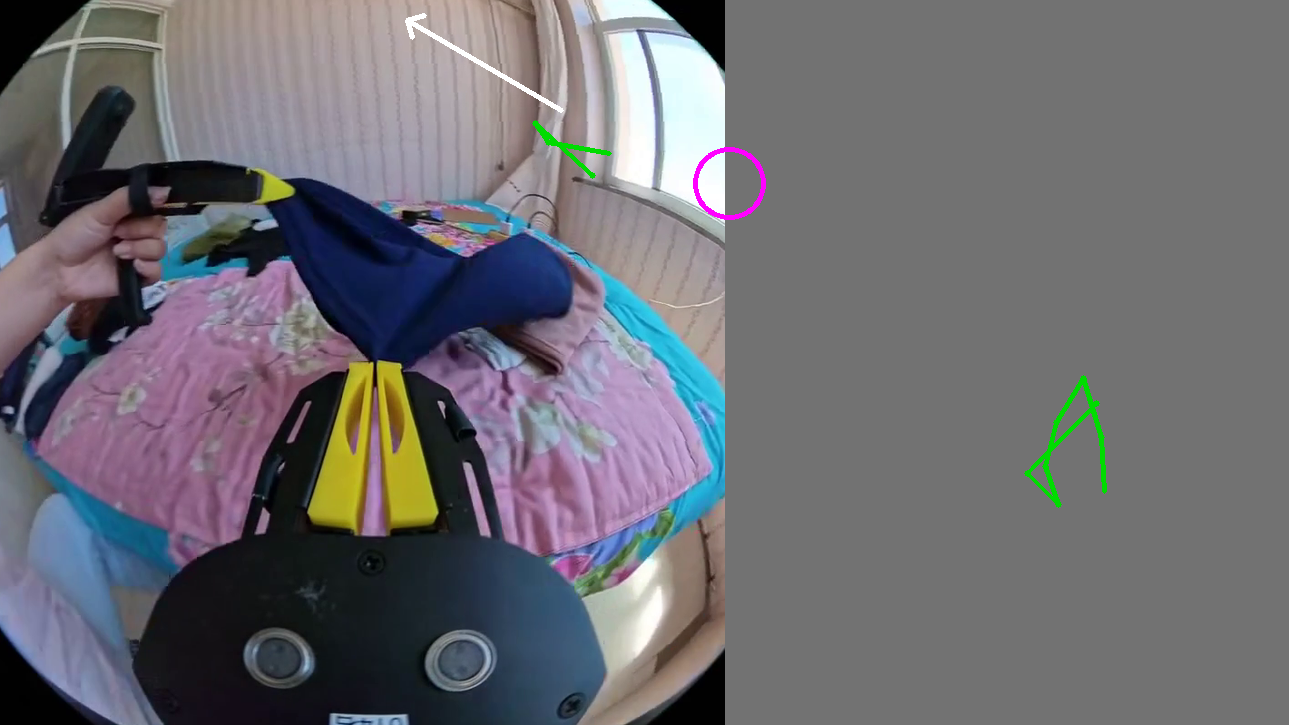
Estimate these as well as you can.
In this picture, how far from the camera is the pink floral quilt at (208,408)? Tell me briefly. 33.6 cm from the camera.
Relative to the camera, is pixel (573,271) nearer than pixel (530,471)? no
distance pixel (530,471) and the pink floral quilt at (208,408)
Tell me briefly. That's roughly 42.7 cm.
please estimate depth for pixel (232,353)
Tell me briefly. The depth is 43.6 cm.
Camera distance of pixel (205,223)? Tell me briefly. About 148.5 cm.
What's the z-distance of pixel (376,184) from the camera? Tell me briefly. Approximately 141.6 cm.
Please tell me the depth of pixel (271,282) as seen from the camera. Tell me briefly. Maybe 60.7 cm.
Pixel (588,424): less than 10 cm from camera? no
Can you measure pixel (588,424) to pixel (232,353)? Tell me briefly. About 57.0 cm.
